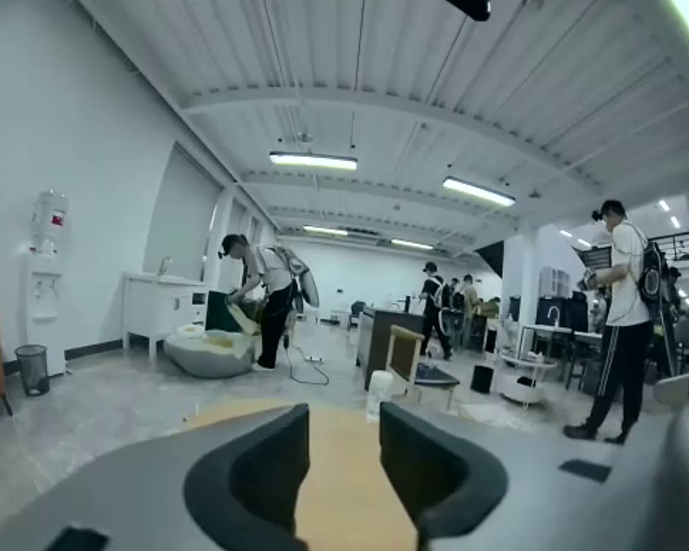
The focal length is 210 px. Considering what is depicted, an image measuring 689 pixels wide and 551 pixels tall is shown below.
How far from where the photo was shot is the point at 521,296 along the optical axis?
3400mm

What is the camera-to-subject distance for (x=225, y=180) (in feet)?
11.195

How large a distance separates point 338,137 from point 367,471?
319.0cm

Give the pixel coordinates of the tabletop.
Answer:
(355, 506)

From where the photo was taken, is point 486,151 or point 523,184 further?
point 523,184

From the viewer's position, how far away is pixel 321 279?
4713mm

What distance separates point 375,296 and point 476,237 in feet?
9.326

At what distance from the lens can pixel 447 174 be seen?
2.995 metres

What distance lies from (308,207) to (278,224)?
787mm

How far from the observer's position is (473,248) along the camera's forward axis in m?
4.693

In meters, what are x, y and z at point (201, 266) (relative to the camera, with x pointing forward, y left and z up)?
(3.362, 2.486, 0.196)

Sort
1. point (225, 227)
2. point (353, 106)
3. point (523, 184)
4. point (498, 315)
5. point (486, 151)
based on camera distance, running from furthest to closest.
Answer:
point (498, 315)
point (225, 227)
point (523, 184)
point (486, 151)
point (353, 106)

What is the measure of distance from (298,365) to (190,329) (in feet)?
4.056

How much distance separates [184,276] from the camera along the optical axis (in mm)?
2913

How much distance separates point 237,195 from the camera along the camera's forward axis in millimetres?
3911

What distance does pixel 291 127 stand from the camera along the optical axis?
8.133ft

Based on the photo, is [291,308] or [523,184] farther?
[523,184]

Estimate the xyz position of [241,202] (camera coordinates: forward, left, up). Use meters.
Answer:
(4.194, 2.138, 1.553)
